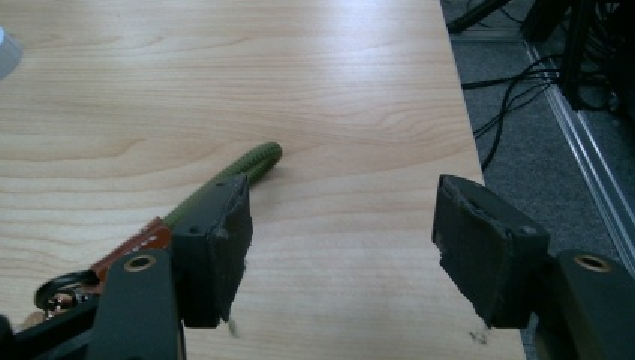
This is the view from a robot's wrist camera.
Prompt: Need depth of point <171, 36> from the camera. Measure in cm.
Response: I'd estimate 24.5 centimetres.

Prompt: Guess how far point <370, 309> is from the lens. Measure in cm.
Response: Point <370, 309> sits about 14.3 centimetres away.

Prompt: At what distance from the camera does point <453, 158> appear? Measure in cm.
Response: Somewhere near 18.3 centimetres.

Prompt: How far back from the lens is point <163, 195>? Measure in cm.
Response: 17.5 centimetres.

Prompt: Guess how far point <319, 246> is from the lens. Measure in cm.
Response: Close to 15.9 centimetres.

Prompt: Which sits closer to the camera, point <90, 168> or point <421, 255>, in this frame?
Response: Point <421, 255> is nearer the lens.

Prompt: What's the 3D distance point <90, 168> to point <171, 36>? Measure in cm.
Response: My estimate is 12.0 centimetres.

